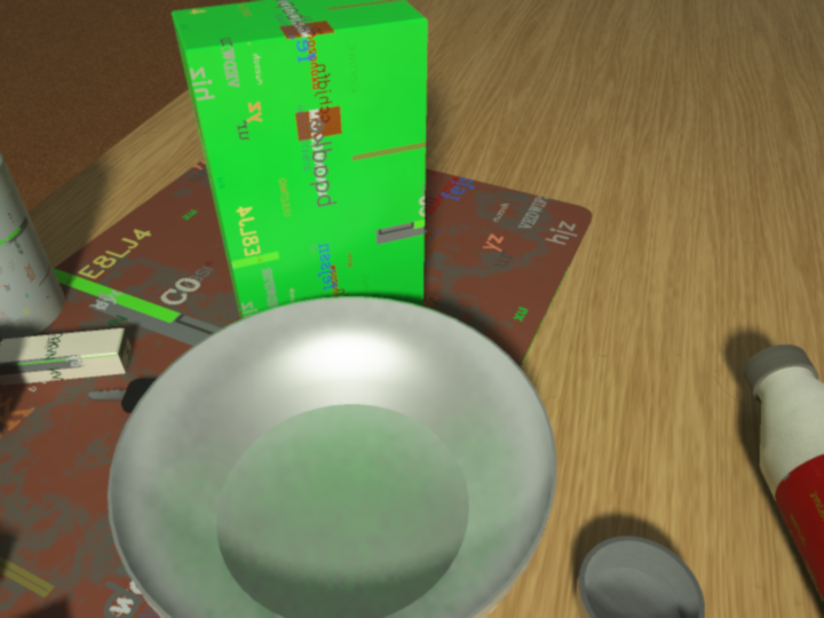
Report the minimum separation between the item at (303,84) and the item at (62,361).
6.1 centimetres

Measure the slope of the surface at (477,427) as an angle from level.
39°

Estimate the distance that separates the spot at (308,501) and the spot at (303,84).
17.8 centimetres

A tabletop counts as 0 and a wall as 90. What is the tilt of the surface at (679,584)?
83°

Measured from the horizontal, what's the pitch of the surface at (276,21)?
0°

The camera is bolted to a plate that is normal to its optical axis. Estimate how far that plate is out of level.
48°

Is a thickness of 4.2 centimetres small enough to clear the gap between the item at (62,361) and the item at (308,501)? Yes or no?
yes

